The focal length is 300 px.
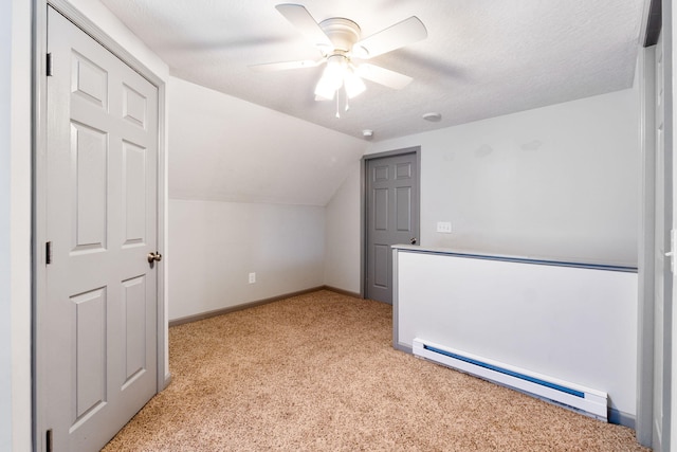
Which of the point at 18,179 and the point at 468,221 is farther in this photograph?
the point at 468,221

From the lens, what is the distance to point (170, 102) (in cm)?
249

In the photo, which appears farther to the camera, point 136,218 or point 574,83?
point 574,83

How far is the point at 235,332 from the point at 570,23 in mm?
3468

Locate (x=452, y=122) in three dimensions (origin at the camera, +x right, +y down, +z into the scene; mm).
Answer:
(1253, -1143, 3318)

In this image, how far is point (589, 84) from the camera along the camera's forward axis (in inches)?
93.5

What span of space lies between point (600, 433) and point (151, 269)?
276cm

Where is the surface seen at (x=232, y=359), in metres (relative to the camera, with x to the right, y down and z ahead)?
(-0.88, 1.10, 2.48)

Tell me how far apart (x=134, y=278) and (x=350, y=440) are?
1.51 m

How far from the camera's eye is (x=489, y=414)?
1.79 m

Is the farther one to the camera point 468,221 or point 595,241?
point 468,221

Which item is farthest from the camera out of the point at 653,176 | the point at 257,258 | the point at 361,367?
the point at 257,258

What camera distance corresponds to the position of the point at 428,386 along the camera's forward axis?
209 centimetres

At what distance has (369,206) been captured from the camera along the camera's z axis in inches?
171

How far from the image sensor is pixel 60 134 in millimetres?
1267

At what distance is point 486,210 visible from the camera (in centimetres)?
323

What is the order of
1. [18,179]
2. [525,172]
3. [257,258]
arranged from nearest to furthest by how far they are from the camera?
[18,179]
[525,172]
[257,258]

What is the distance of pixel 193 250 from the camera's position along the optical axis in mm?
3328

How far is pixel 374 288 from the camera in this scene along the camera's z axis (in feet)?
14.0

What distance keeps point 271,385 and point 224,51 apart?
2261 mm

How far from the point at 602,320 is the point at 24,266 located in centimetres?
284

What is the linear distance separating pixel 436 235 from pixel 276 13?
2.81 m

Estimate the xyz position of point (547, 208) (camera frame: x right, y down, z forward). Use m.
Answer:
(1.98, -0.17, 2.86)
